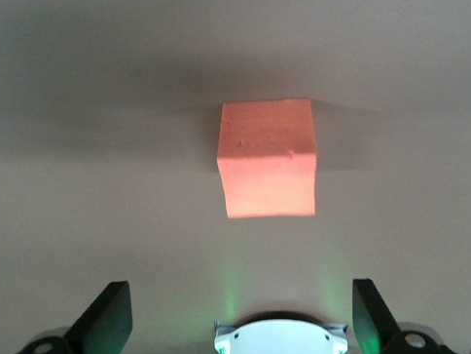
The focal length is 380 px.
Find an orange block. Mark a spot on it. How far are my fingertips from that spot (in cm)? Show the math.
Where the fingertips would meet: at (242, 286), depth ≈ 16.4 cm
Orange block: at (268, 146), depth ≈ 23.6 cm
Forward = object depth - fingertip depth = 23.6 - 16.4 = 7.2 cm
Right of the fingertips ≈ 1.1 cm
Down from the fingertips ≈ -6.1 cm
Total distance = sqrt(forward^2 + right^2 + down^2) = sqrt(7.2^2 + 1.1^2 + (-6.1)^2) = 9.5 cm
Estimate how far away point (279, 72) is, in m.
0.26
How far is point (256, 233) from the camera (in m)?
0.39
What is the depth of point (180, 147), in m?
0.31
